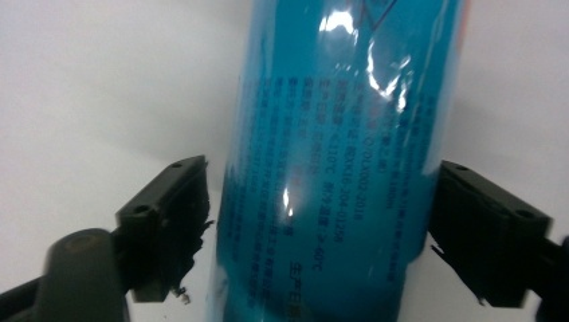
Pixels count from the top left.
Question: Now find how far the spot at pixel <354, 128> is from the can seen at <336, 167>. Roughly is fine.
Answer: 8mm

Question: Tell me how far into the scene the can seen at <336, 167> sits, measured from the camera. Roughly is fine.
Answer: 54mm

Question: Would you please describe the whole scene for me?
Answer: A shiny blue, rounded object with lines of dark printed text, including Chinese characters, sits between two black gripper fingers. The background is a plain, pale surface. Bright reflections show on the glossy wrapping, and the picture is somewhat blurry.

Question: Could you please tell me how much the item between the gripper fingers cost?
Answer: Sorry, the photo can't show its price.

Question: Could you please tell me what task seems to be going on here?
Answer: A gripper seems to be grasping, or about to grasp, a shiny blue object with printed text on it.

